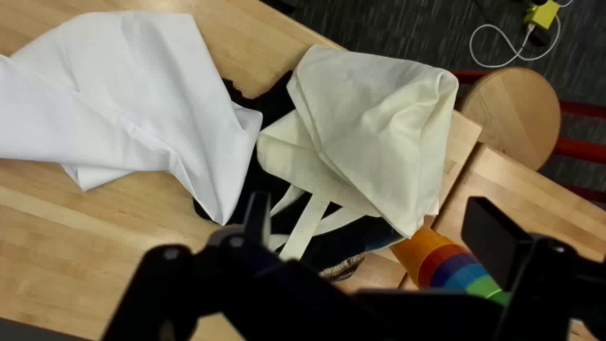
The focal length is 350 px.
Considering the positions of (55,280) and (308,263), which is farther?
(55,280)

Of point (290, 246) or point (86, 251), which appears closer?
point (290, 246)

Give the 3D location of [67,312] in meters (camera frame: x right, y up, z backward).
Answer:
(-0.365, -0.220, -0.552)

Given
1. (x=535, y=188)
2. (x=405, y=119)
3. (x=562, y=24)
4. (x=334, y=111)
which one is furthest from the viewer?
(x=562, y=24)

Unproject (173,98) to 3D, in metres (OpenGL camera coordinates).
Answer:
(-0.183, 0.102, -0.504)

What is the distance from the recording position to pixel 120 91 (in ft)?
1.606

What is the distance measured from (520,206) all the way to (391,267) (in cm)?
28.2

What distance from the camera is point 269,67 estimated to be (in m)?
0.533

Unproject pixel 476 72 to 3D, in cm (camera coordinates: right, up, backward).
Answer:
(54.5, 30.7, -111.1)

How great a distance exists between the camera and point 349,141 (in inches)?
15.08

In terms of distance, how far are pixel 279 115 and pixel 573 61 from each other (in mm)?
1919

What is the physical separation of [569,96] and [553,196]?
1.446 metres

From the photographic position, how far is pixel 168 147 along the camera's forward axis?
1.595ft

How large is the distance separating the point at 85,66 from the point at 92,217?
0.218 metres

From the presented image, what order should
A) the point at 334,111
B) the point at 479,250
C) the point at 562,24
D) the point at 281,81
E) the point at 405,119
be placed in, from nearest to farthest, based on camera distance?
the point at 479,250
the point at 405,119
the point at 334,111
the point at 281,81
the point at 562,24

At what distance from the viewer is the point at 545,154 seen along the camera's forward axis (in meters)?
1.023

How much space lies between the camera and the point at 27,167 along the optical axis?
498 mm

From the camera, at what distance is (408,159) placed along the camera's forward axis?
0.356 metres

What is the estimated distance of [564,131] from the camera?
74.36 inches

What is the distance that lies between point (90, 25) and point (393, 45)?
134.3 cm

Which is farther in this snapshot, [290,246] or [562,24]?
[562,24]

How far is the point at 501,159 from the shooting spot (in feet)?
2.169

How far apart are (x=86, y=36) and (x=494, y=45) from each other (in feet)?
5.659
